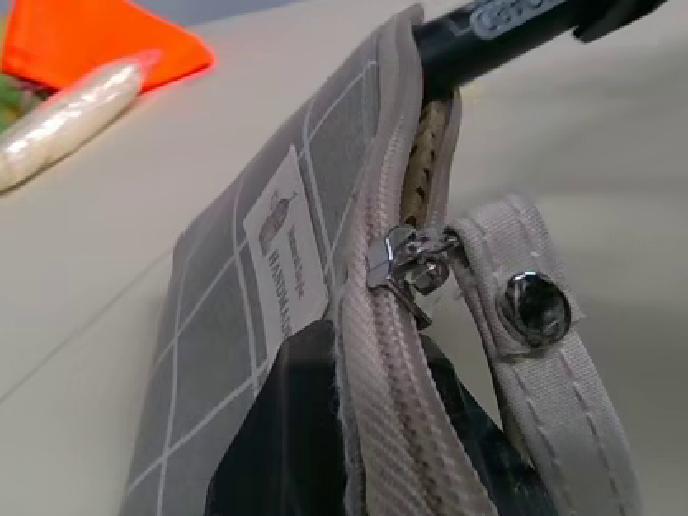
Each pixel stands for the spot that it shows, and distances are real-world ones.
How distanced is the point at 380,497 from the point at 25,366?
230 mm

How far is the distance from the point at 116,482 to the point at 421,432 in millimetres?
143

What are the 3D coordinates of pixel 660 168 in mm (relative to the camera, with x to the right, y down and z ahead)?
(110, -31, 238)

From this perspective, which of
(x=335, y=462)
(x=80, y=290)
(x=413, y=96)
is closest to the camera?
(x=335, y=462)

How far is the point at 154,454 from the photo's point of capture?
0.166 m

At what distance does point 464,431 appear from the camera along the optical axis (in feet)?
0.224

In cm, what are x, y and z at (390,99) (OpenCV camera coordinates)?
(0.8, -2.9, 12.1)

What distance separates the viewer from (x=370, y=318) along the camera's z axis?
74 mm

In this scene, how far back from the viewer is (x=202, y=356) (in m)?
0.164

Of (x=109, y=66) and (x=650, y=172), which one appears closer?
(x=650, y=172)

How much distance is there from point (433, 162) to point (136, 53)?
524 mm

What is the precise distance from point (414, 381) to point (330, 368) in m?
0.012

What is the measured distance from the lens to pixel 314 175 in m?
0.147

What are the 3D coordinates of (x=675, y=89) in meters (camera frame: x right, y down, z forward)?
(0.138, -0.070, 0.288)

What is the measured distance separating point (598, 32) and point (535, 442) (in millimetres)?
135

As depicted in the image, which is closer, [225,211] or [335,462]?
[335,462]

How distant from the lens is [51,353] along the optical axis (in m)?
0.252

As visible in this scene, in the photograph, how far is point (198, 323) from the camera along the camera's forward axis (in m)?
0.174

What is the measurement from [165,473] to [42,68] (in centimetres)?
51.1

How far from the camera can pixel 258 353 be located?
137 millimetres

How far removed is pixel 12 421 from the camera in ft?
0.720

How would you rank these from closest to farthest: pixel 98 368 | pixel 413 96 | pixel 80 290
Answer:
pixel 413 96 → pixel 98 368 → pixel 80 290

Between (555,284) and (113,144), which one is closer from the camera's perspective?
(555,284)
